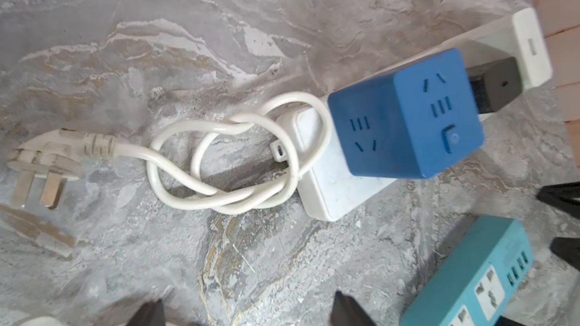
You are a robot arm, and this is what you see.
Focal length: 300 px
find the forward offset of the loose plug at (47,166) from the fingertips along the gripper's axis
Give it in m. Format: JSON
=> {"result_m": 0.065}
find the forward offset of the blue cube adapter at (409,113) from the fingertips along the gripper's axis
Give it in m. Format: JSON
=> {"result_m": 0.092}
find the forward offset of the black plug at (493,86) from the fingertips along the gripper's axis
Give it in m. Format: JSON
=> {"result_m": 0.144}
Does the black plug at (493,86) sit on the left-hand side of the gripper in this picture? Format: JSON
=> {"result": false}
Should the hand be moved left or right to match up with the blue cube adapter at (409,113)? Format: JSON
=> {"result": "right"}
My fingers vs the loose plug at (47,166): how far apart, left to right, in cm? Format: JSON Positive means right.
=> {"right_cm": -9.8}
